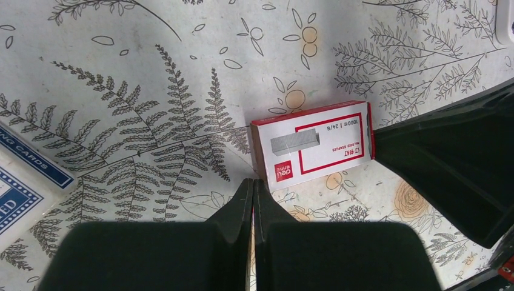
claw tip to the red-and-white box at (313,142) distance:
4 cm.
